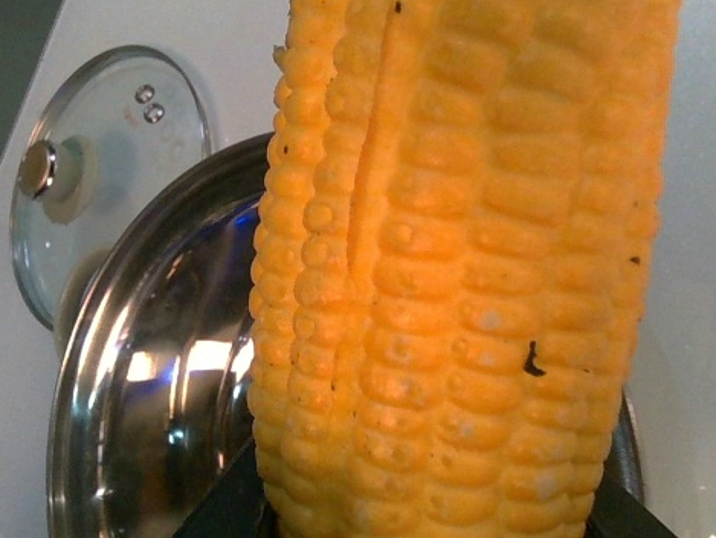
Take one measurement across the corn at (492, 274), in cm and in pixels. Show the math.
Real size ~ 4.4 cm
Endpoints: (255, 246), (645, 293)
Size in pixels = sqrt((645 - 255)**2 + (293 - 246)**2) = 393 px
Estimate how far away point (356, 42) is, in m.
0.063
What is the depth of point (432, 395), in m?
0.061
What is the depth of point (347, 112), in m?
0.063
